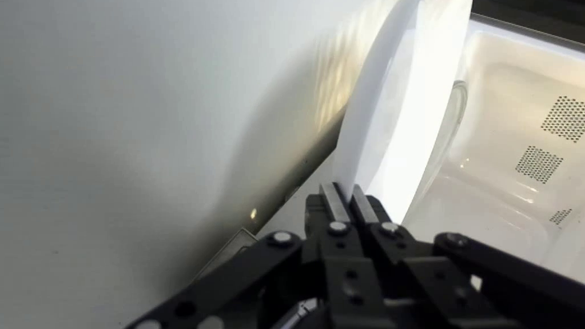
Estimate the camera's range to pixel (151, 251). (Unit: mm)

249 millimetres.

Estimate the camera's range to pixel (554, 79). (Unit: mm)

433 millimetres.

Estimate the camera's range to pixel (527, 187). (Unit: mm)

564 millimetres.

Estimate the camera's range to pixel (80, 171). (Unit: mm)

177 millimetres.

